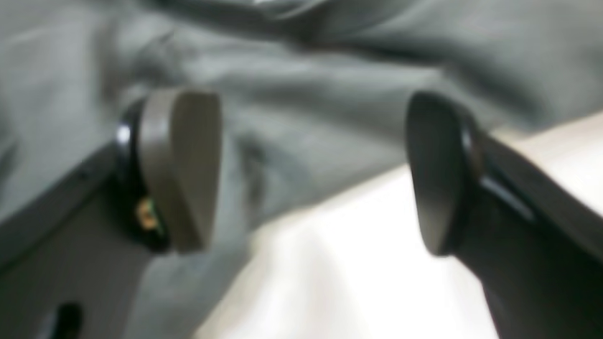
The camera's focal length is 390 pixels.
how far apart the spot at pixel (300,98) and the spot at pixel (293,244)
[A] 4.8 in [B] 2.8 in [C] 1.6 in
B
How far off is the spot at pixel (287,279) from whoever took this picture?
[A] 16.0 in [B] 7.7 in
B
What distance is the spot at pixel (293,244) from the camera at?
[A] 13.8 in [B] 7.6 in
B
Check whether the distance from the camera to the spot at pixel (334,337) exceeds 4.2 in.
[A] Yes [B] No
A
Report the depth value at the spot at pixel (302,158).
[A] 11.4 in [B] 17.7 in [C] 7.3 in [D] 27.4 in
C
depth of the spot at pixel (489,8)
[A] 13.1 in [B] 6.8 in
B
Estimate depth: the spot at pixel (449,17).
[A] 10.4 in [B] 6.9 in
B
